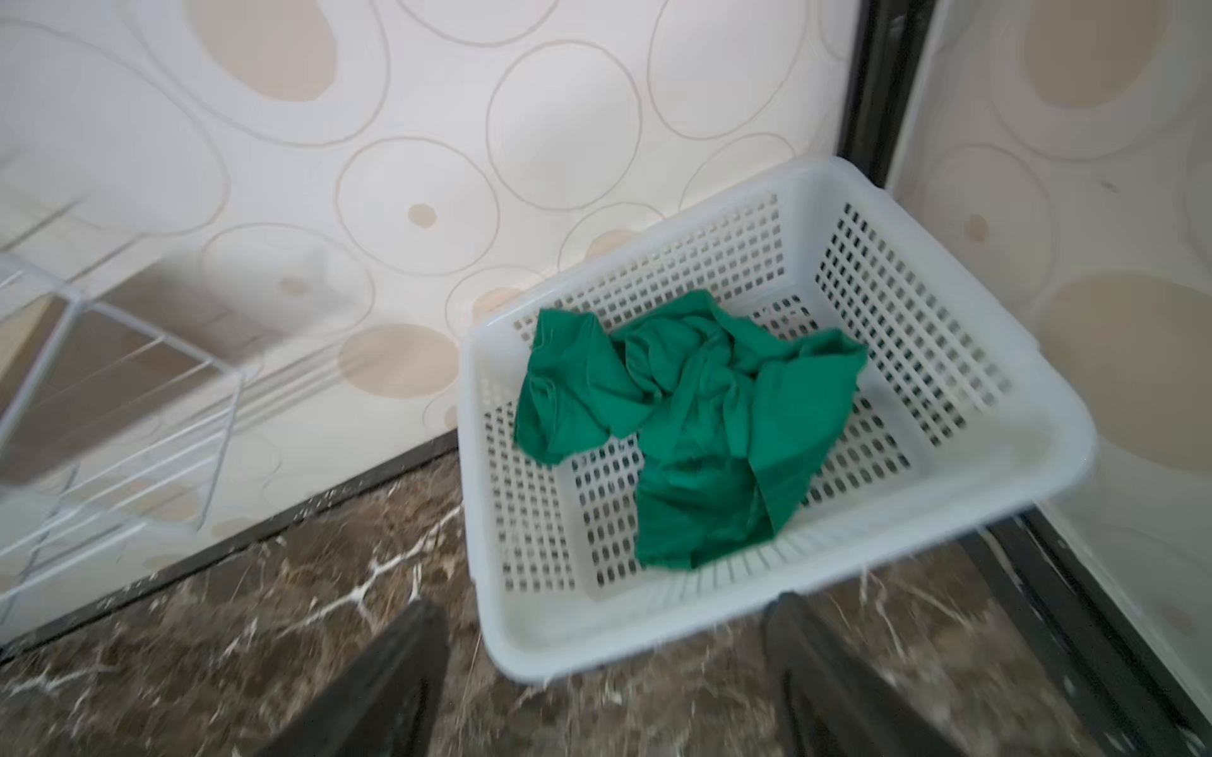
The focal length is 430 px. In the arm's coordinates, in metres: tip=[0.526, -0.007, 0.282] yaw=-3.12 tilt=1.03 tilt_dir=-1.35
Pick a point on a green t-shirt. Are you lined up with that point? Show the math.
Green t-shirt: at (695, 421)
Spot straight below the gripper: (719, 639)
Error right in the image ≈ 0.005 m, ignoring height (the point only appears left of the landing spot because of the viewpoint)
Error up in the image ≈ 0.139 m
Image right, in the arm's axes = (cos(yaw), sin(yaw)) = (cos(-3.12), sin(-3.12)) = (-1.000, -0.022)
Image up, in the arm's axes = (-sin(yaw), cos(yaw)) = (0.022, -1.000)
Move = error right * image right + error up * image up = 0.005 * (-1.000, -0.022) + 0.139 * (0.022, -1.000) = (-0.002, -0.139) m
Goal = tip + move = (0.526, -0.007) + (-0.002, -0.139) = (0.524, -0.146) m
Length of the move = sqrt((-0.002)^2 + (-0.139)^2) = 0.139 m
Lined up (within 0.02 m)? 0.139 >= 0.02, so no
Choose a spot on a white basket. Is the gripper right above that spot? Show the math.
White basket: at (920, 342)
Spot straight below the gripper: (719, 639)
Error right in the image ≈ 0.164 m
Error up in the image ≈ 0.167 m
Image right, in the arm's axes = (cos(yaw), sin(yaw)) = (cos(-3.12), sin(-3.12)) = (-1.000, -0.022)
Image up, in the arm's axes = (-sin(yaw), cos(yaw)) = (0.022, -1.000)
Move = error right * image right + error up * image up = 0.164 * (-1.000, -0.022) + 0.167 * (0.022, -1.000) = (-0.160, -0.171) m
Goal = tip + move = (0.526, -0.007) + (-0.160, -0.171) = (0.366, -0.178) m
Length of the move = sqrt((-0.160)^2 + (-0.171)^2) = 0.234 m
Lined up (within 0.02 m)? 0.234 >= 0.02, so no
